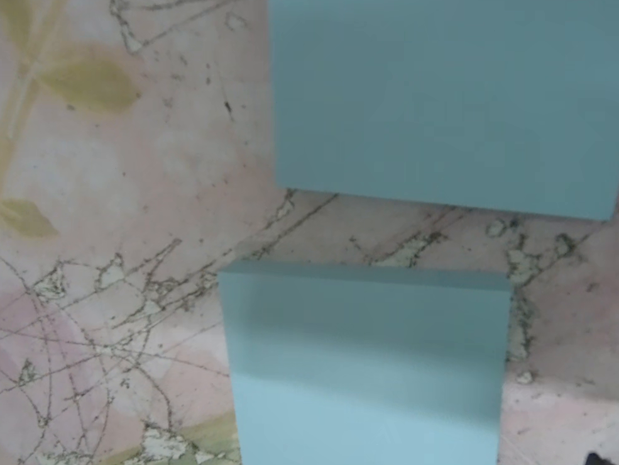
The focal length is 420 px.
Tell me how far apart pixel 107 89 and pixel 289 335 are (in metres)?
0.079

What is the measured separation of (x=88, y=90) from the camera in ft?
0.418

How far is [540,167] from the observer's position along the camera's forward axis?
0.275 feet

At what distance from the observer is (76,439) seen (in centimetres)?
17.1

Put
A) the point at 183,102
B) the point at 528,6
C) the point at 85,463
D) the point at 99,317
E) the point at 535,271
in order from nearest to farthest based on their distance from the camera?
1. the point at 528,6
2. the point at 535,271
3. the point at 183,102
4. the point at 99,317
5. the point at 85,463

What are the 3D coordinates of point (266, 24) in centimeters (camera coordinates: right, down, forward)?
(-0.9, -4.6, 10.6)

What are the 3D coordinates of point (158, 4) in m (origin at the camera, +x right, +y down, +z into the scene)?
(-0.036, -0.052, 0.114)

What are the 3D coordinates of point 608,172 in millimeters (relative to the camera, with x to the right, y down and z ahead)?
(62, -12, 79)

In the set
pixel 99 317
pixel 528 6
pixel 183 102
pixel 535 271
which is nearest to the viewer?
pixel 528 6

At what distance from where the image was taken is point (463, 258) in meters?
0.104

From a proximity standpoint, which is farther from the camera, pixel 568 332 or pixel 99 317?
pixel 99 317

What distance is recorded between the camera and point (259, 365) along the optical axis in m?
0.123

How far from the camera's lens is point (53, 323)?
0.157 m

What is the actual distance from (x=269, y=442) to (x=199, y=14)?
11.1 cm

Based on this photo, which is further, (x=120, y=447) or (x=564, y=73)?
(x=120, y=447)

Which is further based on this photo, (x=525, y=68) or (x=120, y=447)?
(x=120, y=447)

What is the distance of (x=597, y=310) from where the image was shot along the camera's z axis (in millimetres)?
96

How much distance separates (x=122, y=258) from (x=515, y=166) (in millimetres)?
116

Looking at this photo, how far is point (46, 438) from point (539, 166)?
0.636 ft

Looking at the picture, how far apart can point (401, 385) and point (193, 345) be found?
0.224 ft

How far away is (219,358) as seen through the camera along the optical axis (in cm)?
13.9

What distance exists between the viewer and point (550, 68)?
7.9cm
